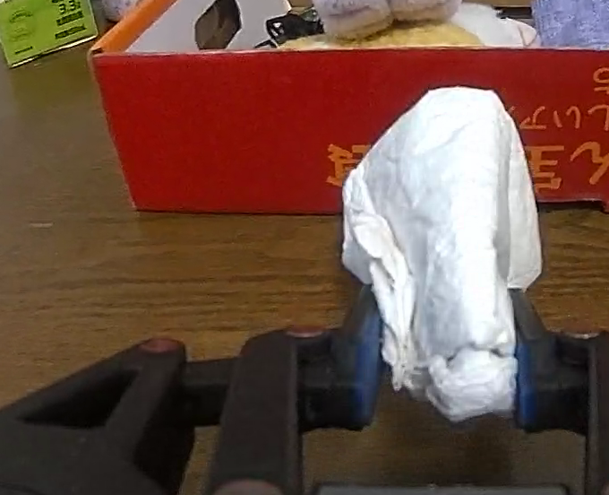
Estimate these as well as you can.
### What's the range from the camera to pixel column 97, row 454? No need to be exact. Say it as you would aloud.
Seven centimetres

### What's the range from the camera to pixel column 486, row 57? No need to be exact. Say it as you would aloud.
Twenty centimetres

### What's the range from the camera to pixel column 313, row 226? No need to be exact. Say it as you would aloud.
Twenty-six centimetres

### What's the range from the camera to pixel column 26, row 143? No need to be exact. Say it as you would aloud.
Thirty-four centimetres

